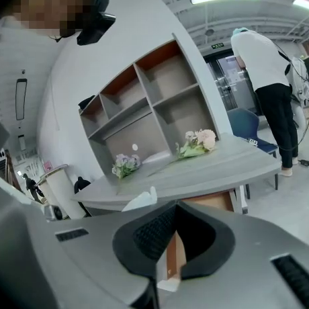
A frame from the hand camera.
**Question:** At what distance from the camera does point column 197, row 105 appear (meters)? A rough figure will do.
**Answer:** Around 0.49m.

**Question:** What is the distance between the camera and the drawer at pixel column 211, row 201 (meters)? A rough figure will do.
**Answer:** Around 0.25m.

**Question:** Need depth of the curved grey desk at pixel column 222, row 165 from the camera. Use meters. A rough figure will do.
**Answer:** Around 0.20m.

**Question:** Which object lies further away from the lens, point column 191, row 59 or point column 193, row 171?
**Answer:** Point column 191, row 59.

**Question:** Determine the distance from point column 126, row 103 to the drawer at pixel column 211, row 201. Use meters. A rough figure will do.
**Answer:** Around 0.76m.

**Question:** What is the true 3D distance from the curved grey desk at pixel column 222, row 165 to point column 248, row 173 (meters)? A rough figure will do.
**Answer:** Around 0.07m.

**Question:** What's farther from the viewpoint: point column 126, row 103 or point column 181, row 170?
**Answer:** Point column 126, row 103.

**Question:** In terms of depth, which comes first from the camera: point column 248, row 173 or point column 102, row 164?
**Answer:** Point column 248, row 173.

